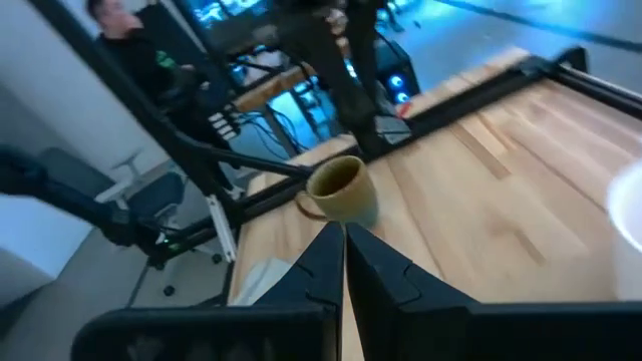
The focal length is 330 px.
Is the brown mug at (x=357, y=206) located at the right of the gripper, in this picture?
Yes

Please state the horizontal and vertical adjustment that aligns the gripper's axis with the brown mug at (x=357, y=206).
0.049 metres to the right, then 0.166 metres down

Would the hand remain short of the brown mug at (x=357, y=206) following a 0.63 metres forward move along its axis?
No

